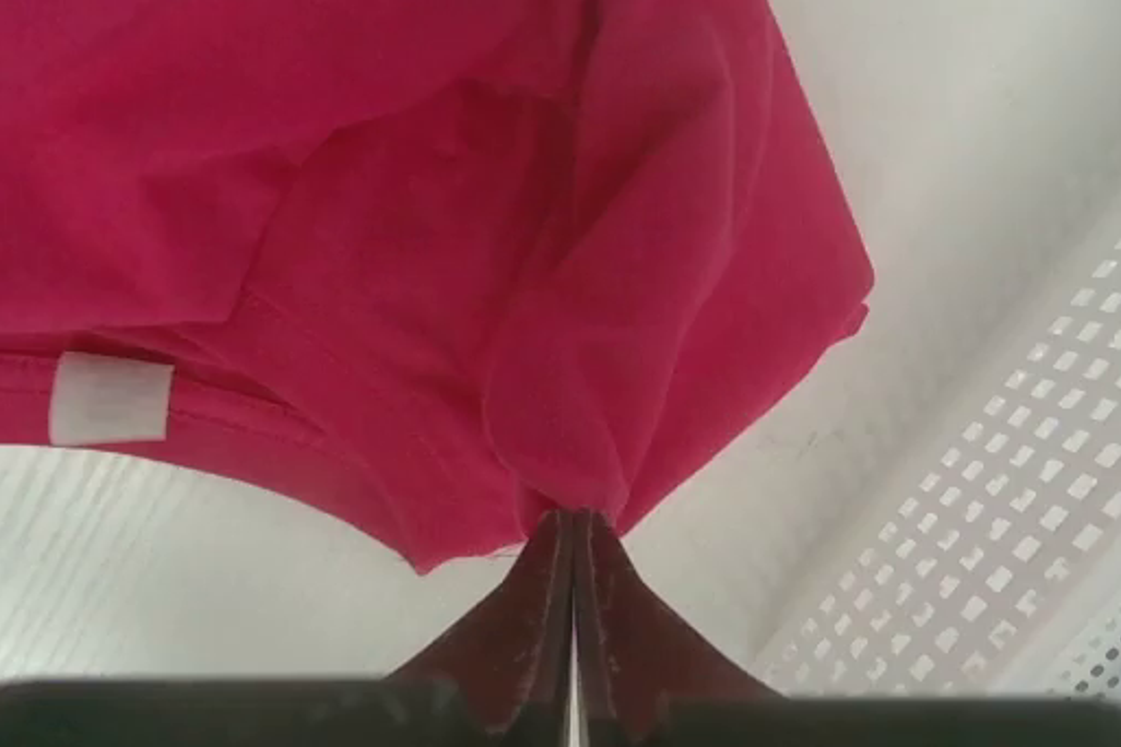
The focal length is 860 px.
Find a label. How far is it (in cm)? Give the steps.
Position in the image: (105, 396)
Edge pixels: (105, 441), (115, 357)
Span in pixels = sqrt((115 - 105)**2 + (441 - 357)**2) = 85 px
True span ~ 2.1 cm
Depth = focal length * true span / span in pixels = 860 * 2.1 / 85 = 21.2 cm
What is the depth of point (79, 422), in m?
0.209
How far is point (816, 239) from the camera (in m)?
0.231
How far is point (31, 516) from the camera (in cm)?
23.0
